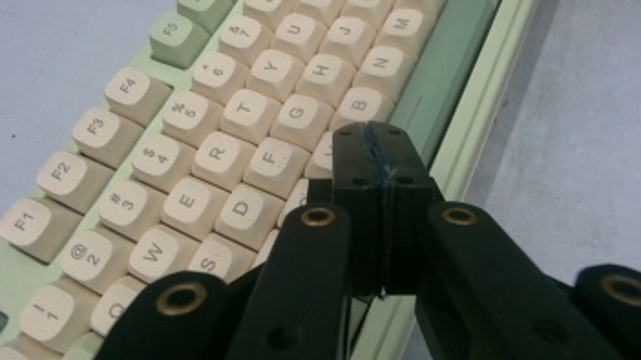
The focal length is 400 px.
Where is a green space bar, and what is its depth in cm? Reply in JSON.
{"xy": [426, 103], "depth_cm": 12.9}
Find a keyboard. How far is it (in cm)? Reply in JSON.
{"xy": [293, 50], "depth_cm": 14.9}
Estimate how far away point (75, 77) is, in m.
0.21
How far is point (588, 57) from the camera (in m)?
0.16
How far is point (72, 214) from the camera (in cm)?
13.4
